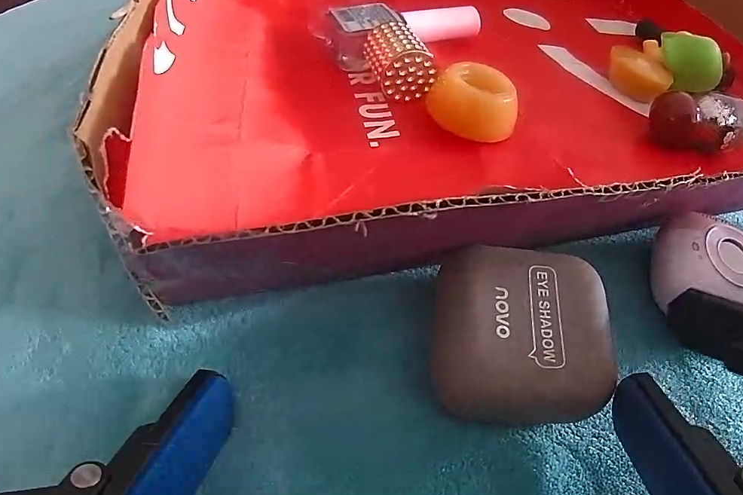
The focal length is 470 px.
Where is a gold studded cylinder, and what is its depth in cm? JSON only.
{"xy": [402, 60], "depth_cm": 17.7}
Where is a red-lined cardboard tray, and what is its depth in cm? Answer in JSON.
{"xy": [238, 163], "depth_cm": 13.9}
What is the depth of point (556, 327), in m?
0.11
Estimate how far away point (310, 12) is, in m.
0.22
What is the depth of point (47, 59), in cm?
21.1
